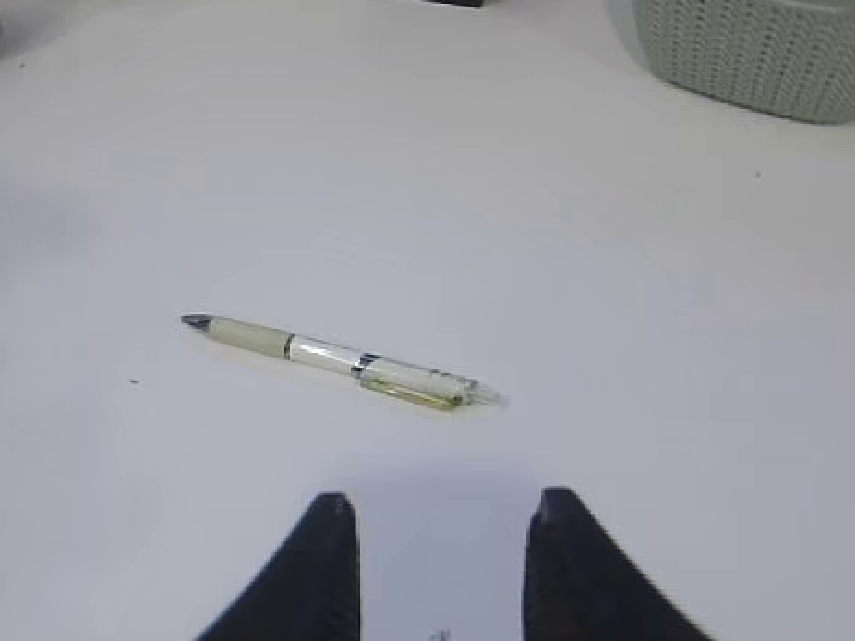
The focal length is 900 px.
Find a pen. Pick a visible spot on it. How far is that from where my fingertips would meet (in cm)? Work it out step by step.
Where the fingertips would meet: at (435, 516), depth ≈ 12.1 cm
Pen: at (342, 355), depth ≈ 39.0 cm
Ahead = object depth - fingertip depth = 39.0 - 12.1 = 26.9 cm
Right of the fingertips ≈ -4.3 cm
Down from the fingertips ≈ -1.3 cm
Total distance = √(ahead² + right² + down²) = √(26.9² + (-4.3)² + (-1.3)²) = 27.3 cm
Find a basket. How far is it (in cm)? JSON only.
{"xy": [793, 32], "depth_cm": 39.7}
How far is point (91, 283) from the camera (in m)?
0.43
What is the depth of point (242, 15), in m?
0.53
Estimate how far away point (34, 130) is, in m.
0.49
